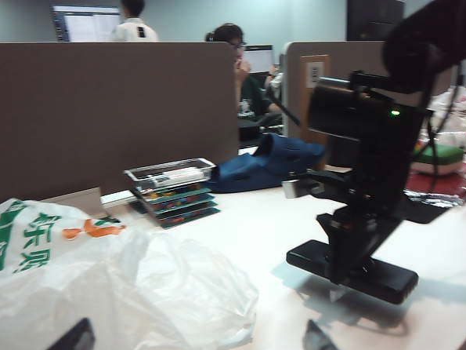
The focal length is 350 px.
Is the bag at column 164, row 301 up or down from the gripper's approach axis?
down
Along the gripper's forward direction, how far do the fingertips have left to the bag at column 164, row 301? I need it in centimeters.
~21.0cm
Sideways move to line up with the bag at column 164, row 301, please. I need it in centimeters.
left: 6.4cm
